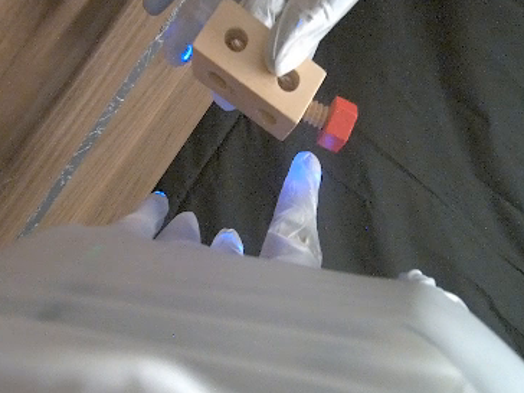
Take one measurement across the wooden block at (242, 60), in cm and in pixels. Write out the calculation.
Actual span ≈ 5.9 cm
Edges: (203, 30), (306, 108)
Span in pixels = √((306 − 203)² + (108 − 30)²) = 129 px
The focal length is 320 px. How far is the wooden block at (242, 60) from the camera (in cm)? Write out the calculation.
Depth = focal length × actual span / span in pixels = 320 × 5.9 / 129 = 14.6 cm
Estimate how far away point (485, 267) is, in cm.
59.0
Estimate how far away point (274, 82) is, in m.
0.152
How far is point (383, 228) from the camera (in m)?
0.581
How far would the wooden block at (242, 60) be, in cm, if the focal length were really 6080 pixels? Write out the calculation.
Depth = focal length × actual span / span in pixels = 6080 × 5.9 / 129 = 278.1 cm
